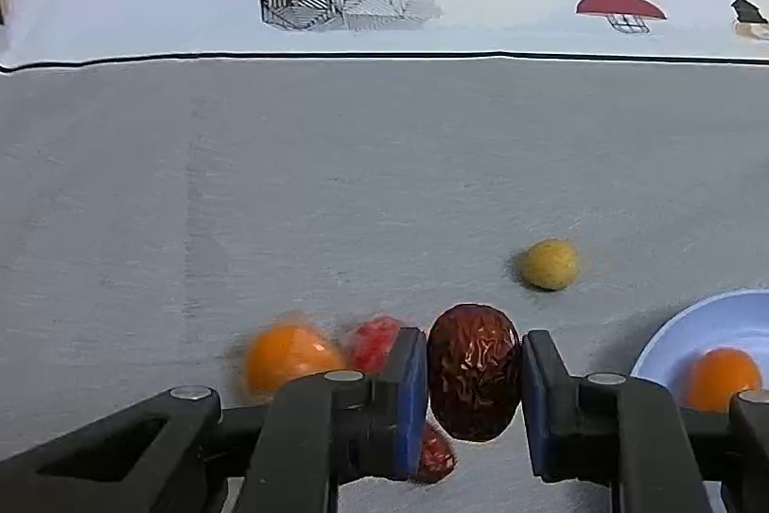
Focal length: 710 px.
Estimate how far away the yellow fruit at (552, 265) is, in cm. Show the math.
Physical size ~ 3.3 cm
Opposite edges: (514, 265), (580, 265)
Size in the image = 580 - 514 = 66 px
Distance = focal length * physical size / size in the image = 710 * 3.3 / 66 = 35.5 cm
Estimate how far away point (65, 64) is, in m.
0.381
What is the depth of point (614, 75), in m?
0.491
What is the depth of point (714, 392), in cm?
29.0
